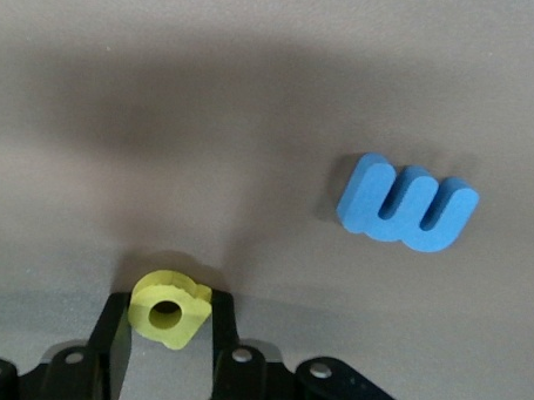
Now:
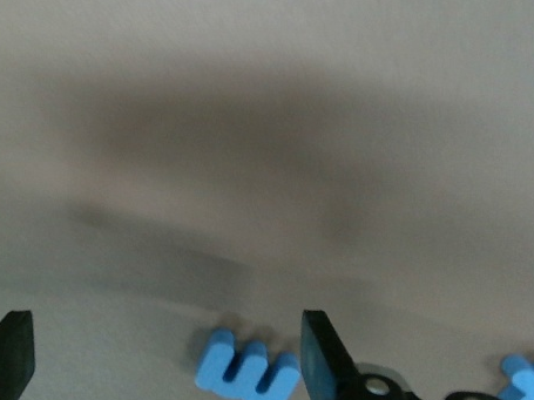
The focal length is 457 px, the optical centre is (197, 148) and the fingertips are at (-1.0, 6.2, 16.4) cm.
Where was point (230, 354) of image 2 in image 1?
[390, 177]
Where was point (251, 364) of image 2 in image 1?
[416, 189]
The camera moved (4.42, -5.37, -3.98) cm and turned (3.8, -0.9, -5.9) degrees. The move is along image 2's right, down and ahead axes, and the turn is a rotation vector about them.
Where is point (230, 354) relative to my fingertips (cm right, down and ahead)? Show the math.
Match in image 1: (390, 177)
Lens distortion: small
Corrected for the turn = (390, 177) rotated by (-3.8, 0.9, 5.9) degrees = (394, 228)
Parallax in x = 394 - 230 = 164 px
Pixels from centre = 394 - 197 = 197 px
Depth = (focal length * move right - pixels from centre * move ahead) / parallax = (457 * 4.42 - 197 * (-3.98)) / 164 = (2019.94 - (-784.06)) / 164 = 2804 / 164 = 17.1 cm
Right of the camera = (x - centre x) * depth / focal length = (230 - 197) * 17.1 / 457 = 1.2 cm
Down from the camera = (y - centre y) * depth / focal length = (354 - 148) * 17.1 / 457 = 7.7 cm
From the fingertips = (right, down, depth) - fingertips = (1.2, 7.7, 17.1) - (-1.0, 6.2, 16.4) = (2.2, 1.5, 0.7) cm
Between the fingers? maybe
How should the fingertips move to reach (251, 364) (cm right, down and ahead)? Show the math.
Match in image 1: (416, 189)
Lens distortion: small
Corrected for the turn = (416, 189) rotated by (-3.8, 0.9, 5.9) degrees = (420, 243)
Parallax in x = 420 - 251 = 169 px
Pixels from centre = 420 - 197 = 223 px
Depth = (focal length * move right - pixels from centre * move ahead) / parallax = (457 * 4.42 - 223 * (-3.98)) / 169 = (2019.94 - (-887.54)) / 169 = 2907.48 / 169 = 17.2 cm
Right of the camera = (x - centre x) * depth / focal length = (251 - 197) * 17.2 / 457 = 2.0 cm
Down from the camera = (y - centre y) * depth / focal length = (364 - 148) * 17.2 / 457 = 8.1 cm
From the fingertips = (right, down, depth) - fingertips = (2.0, 8.1, 17.2) - (-1.0, 6.2, 16.4) = (3.0, 1.9, 0.8) cm
Between the fingers? no
